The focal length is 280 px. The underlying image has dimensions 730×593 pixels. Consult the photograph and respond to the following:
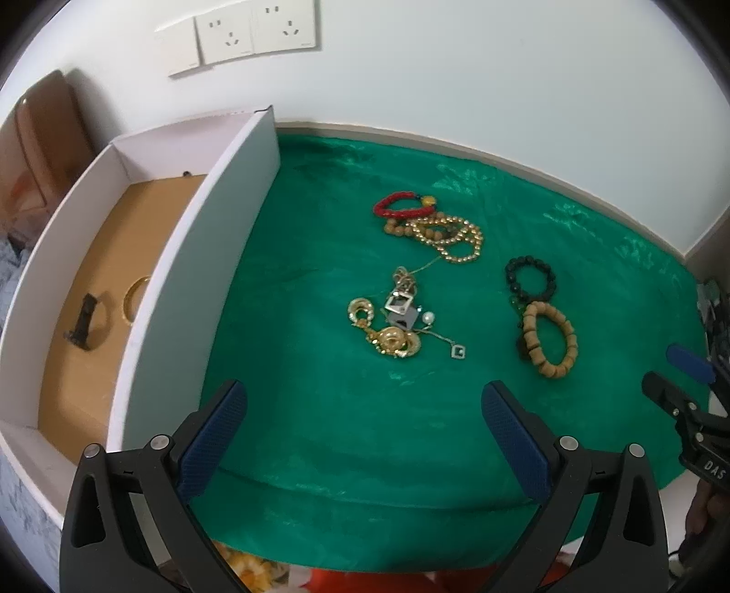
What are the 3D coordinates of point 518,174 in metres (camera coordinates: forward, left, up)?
(0.340, -0.230, 0.191)

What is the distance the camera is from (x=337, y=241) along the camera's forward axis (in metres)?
0.301

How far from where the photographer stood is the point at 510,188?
0.342 m

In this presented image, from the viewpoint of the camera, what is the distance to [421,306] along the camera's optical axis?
270 mm

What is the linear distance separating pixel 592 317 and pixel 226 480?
17.72 inches

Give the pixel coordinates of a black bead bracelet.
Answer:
(531, 277)

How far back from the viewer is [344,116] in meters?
0.331

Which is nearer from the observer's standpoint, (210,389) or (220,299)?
(210,389)

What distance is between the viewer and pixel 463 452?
0.690ft

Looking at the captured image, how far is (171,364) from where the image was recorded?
0.171 m

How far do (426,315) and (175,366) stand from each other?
22.3 cm

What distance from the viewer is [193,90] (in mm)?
278

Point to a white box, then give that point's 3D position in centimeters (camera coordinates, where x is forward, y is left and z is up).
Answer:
(191,255), at (18.8, 13.3, 3.7)

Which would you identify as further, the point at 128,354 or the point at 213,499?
the point at 213,499

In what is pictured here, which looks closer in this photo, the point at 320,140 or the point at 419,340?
the point at 419,340

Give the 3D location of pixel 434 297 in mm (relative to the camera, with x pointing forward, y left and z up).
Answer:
(278, -71, 6)

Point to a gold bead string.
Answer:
(450,236)

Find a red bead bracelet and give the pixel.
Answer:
(401, 205)

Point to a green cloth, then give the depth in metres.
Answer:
[320, 410], 0.221 metres

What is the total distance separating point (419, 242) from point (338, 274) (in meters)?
0.097

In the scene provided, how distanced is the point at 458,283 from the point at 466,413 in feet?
0.442

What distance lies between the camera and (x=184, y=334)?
18.8 cm

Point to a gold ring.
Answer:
(135, 296)
